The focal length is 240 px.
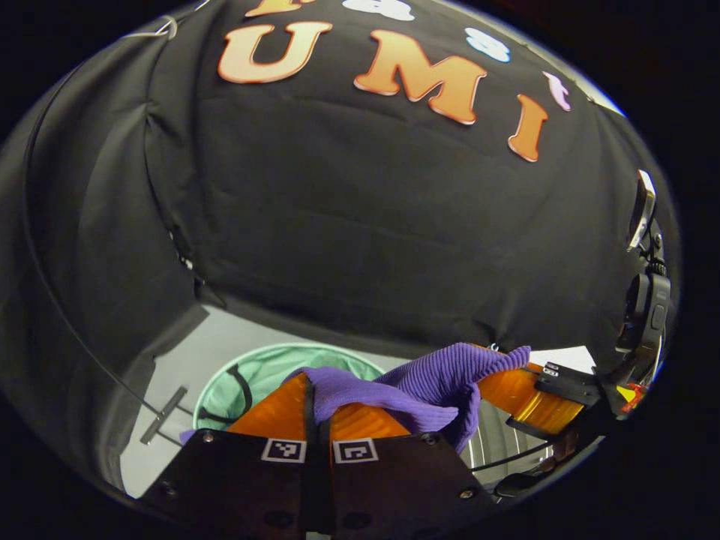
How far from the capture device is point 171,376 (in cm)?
47.1

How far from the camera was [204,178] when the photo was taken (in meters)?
0.581

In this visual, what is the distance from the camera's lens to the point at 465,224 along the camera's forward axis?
2.102 ft

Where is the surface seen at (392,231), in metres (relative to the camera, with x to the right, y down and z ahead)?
(0.098, -0.127, 0.689)

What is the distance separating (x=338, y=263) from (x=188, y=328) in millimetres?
583

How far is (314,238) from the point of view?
686 mm

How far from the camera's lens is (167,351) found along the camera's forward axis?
1.763 ft

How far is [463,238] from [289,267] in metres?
0.549

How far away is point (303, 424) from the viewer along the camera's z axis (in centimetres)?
8.3

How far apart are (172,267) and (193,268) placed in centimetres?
10.2

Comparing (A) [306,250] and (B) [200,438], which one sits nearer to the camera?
(B) [200,438]

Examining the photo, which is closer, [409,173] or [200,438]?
[200,438]

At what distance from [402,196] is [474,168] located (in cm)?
23.7

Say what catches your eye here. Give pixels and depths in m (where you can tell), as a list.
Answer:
- mint-green laundry hamper (262,371)
- small grey bar (161,415): 0.336 m
- purple knitted garment (420,390): 0.148 m

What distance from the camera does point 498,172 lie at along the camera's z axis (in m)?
0.541

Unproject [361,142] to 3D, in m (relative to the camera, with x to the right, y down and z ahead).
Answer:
(0.019, -0.373, 0.543)

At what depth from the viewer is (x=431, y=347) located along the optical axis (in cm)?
87.2

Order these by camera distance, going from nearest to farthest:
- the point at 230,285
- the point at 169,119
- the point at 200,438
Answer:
the point at 200,438
the point at 169,119
the point at 230,285
